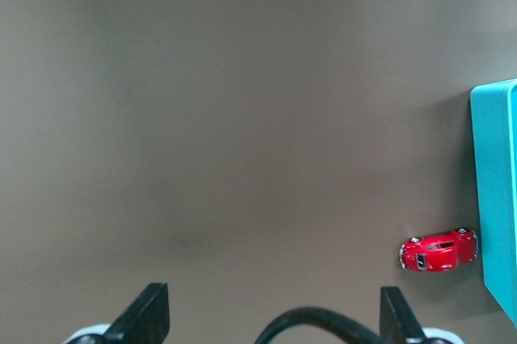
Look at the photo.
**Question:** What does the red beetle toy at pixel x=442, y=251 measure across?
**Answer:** Approximately 3.8 centimeters.

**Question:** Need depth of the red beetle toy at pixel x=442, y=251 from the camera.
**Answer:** Approximately 38.8 centimeters.

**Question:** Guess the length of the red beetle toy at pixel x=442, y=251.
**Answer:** Approximately 8.7 centimeters.

